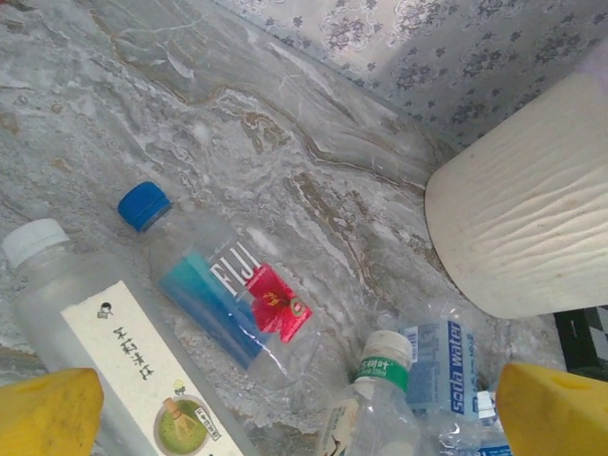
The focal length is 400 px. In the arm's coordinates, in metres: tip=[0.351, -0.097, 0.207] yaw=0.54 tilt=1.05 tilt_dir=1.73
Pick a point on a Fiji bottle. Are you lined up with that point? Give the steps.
Fiji bottle: pixel (231, 301)
Going straight down, the gripper lands at: (150, 419)
Error right in the picture ≈ 0.040 m
Error up in the picture ≈ 0.069 m
Picture right, in the arm's axes = (cos(yaw), sin(yaw)) = (cos(0.54), sin(0.54)) = (0.858, 0.514)
Picture up, in the arm's axes = (-sin(yaw), cos(yaw)) = (-0.514, 0.858)
Move = error right × picture right + error up × picture up = 0.040 × (0.858, 0.514) + 0.069 × (-0.514, 0.858) = (-0.001, 0.080) m
Goal = tip + move = (0.351, -0.097) + (-0.001, 0.080) = (0.350, -0.017) m
Distance to move = √((-0.001)² + 0.080²) = 0.080 m
Lined up (within 0.02 m)? 0.080 ≥ 0.02, so no
